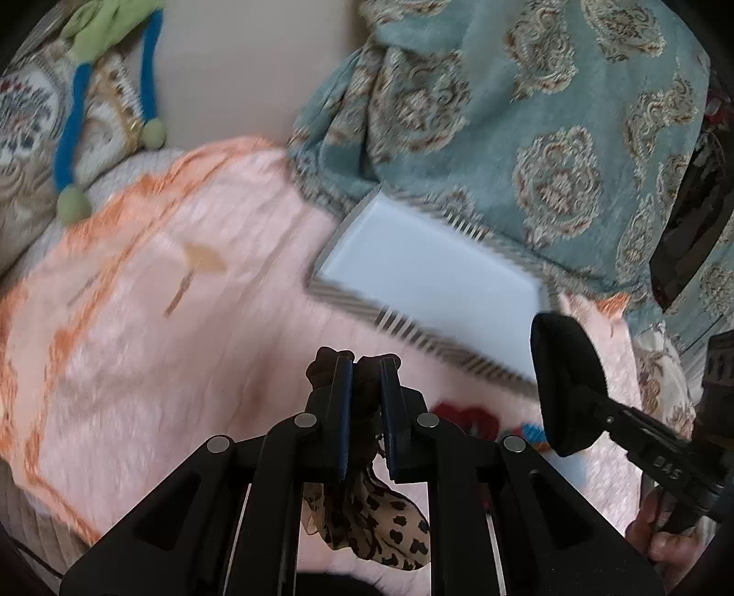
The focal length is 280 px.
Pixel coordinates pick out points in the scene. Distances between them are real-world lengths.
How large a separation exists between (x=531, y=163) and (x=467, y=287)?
26.4 centimetres

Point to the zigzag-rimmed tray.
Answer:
(436, 280)

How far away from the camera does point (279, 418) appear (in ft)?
0.661

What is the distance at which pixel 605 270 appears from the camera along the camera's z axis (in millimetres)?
447

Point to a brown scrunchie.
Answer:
[367, 367]

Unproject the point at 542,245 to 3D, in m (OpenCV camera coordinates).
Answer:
(0.335, -0.103, 0.446)

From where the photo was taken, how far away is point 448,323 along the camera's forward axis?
319mm

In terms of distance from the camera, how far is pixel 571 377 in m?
0.142

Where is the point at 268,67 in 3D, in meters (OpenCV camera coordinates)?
(-0.174, -0.427, 0.364)

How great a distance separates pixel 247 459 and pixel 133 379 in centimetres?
18.9

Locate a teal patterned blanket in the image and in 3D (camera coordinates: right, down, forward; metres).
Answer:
(528,115), at (0.283, -0.318, 0.347)

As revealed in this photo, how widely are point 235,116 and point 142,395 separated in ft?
1.734

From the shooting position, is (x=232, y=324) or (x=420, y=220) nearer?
(x=232, y=324)

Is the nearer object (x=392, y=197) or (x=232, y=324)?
(x=232, y=324)

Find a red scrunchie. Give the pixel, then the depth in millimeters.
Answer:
(468, 420), 222 millimeters

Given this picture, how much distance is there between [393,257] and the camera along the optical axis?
14.18 inches

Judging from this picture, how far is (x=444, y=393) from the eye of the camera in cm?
26.1

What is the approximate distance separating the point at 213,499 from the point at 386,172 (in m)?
0.463

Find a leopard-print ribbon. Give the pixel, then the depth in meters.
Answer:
[367, 527], 0.077 meters

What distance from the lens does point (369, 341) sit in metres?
0.274

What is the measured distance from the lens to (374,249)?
0.359m

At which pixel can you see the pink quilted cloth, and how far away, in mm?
[138,344], 193 mm

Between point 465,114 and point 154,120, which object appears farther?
point 154,120
